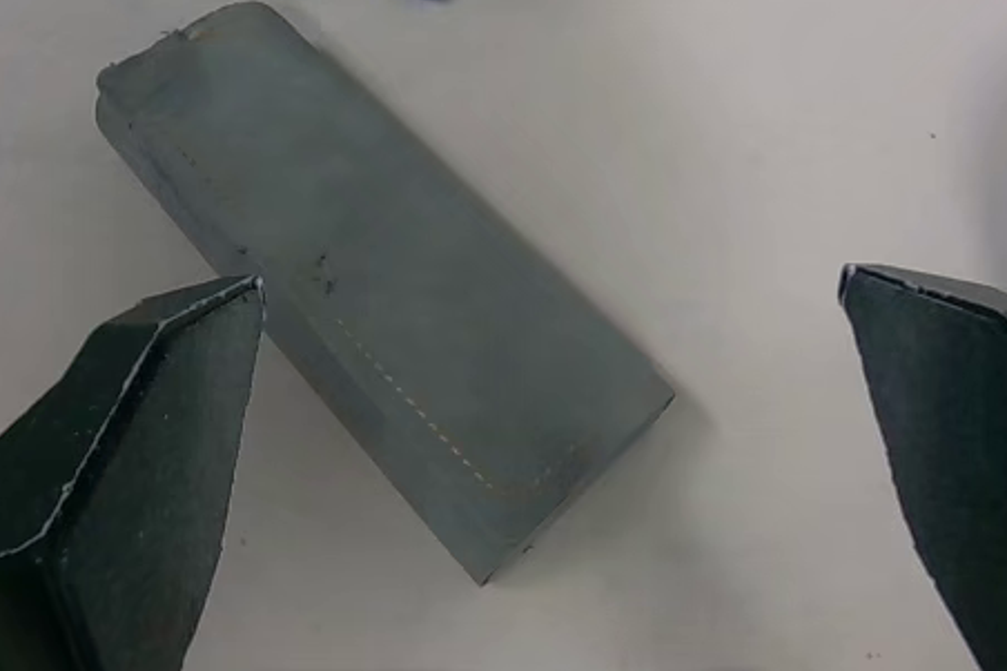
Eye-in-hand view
1. Before I do anything, I need to know how wide the grey case seen at 466,364 is. Round it.
~2 inches.
